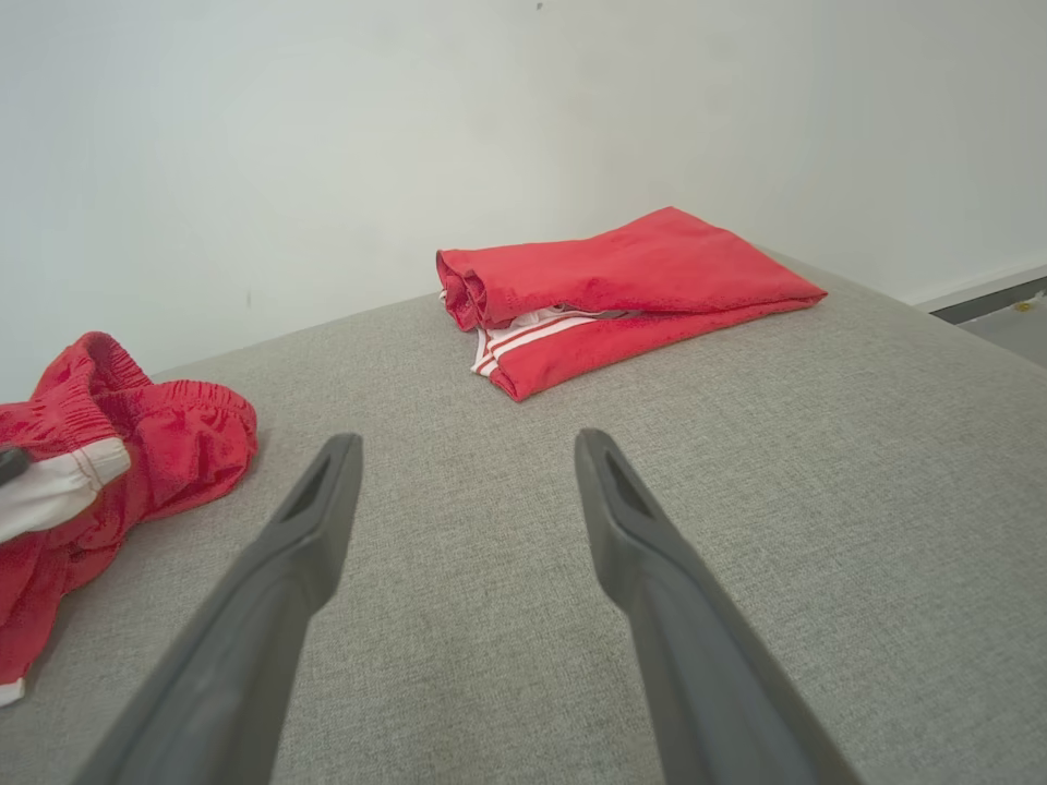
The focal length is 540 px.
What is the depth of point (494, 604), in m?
0.200
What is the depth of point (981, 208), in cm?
73.7
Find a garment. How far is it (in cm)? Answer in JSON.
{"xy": [572, 303], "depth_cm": 31.1}
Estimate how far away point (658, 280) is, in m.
0.323
